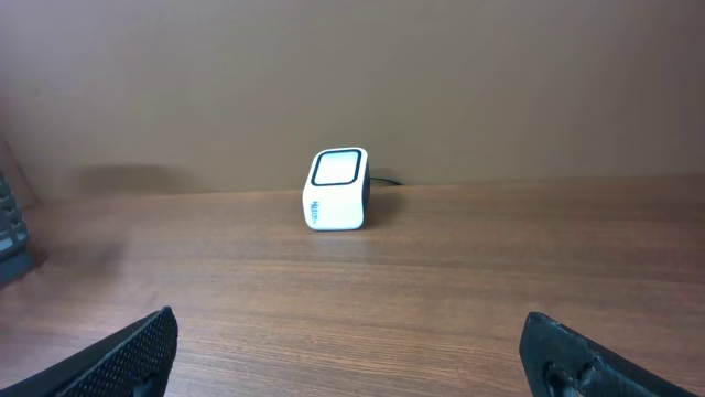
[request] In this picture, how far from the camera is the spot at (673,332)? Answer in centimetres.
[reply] 29.3 centimetres
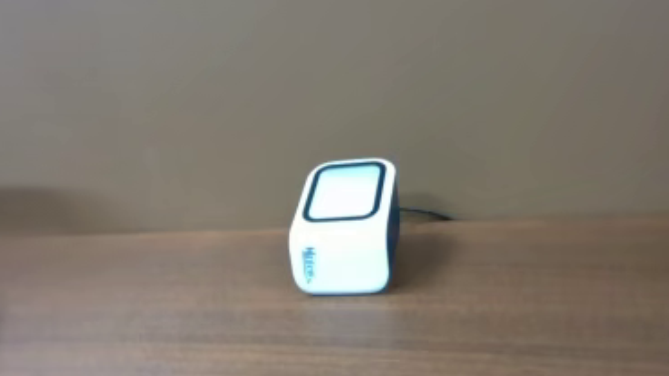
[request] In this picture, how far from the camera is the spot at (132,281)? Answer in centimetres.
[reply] 63.5 centimetres
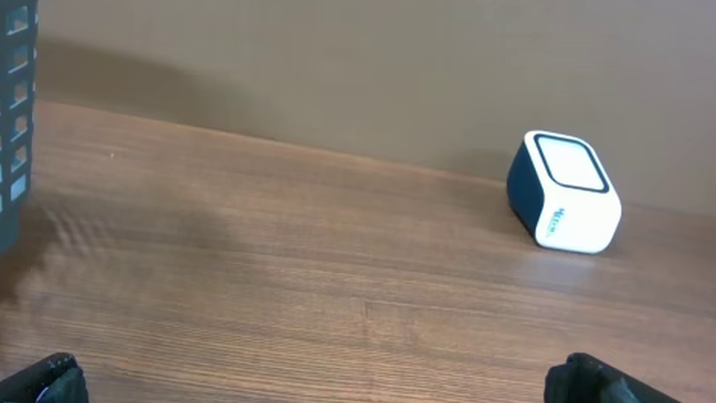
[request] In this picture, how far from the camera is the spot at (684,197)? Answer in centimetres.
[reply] 71.3 centimetres
